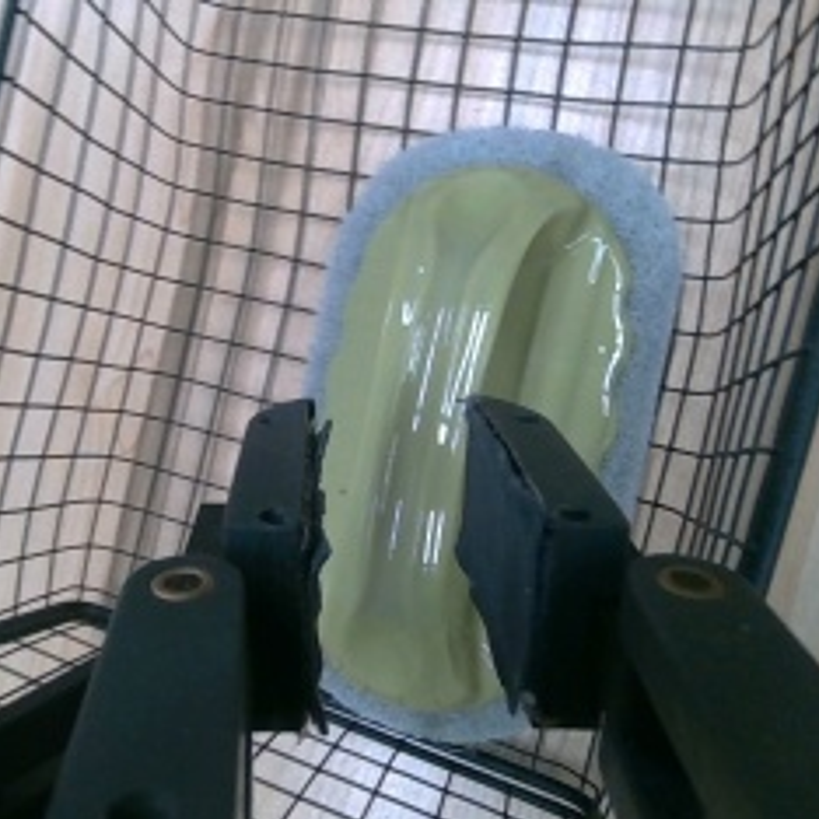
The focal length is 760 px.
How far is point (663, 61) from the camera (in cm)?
17.8
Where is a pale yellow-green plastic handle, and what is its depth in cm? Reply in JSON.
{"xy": [481, 313], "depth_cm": 14.5}
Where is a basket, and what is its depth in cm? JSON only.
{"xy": [194, 120], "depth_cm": 21.9}
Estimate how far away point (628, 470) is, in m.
0.15
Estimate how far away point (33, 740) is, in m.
0.06
